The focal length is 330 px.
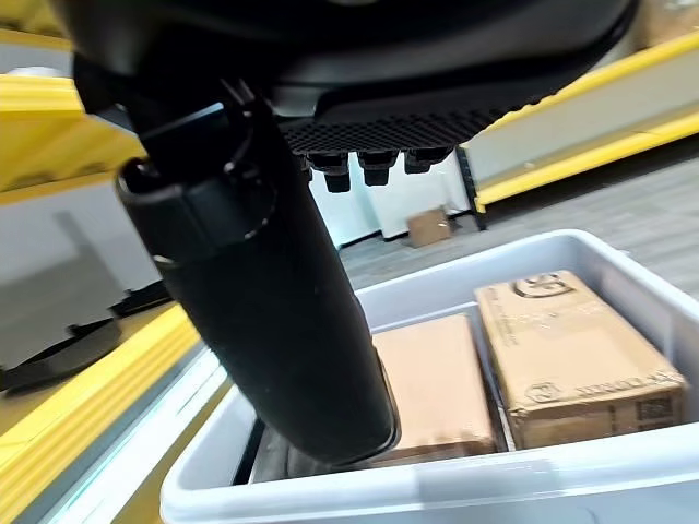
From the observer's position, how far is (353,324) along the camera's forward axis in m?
0.073

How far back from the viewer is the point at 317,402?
0.245 ft

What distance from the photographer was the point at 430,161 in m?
0.113

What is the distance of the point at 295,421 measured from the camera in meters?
0.077

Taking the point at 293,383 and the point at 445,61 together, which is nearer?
the point at 445,61

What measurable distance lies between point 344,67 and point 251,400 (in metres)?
0.069

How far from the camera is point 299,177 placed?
6.2 centimetres

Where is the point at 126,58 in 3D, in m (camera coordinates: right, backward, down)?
(-0.030, -0.044, -0.029)

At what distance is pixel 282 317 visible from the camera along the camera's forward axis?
0.206 ft

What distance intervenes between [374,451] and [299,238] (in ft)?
0.208

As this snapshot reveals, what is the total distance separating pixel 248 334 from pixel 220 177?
3.0cm

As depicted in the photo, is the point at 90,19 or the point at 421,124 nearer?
the point at 90,19

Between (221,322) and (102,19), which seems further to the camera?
(221,322)

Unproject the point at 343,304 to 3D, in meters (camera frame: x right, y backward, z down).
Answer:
(-0.001, -0.070, 0.007)

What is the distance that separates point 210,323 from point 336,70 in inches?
1.91

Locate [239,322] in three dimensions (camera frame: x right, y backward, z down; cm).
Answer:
(-2.1, -6.2, 0.9)

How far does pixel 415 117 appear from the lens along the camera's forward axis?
0.062 meters

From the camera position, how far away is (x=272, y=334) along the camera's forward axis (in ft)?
0.210

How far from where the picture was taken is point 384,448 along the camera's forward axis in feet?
0.296

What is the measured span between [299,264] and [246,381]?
30 millimetres
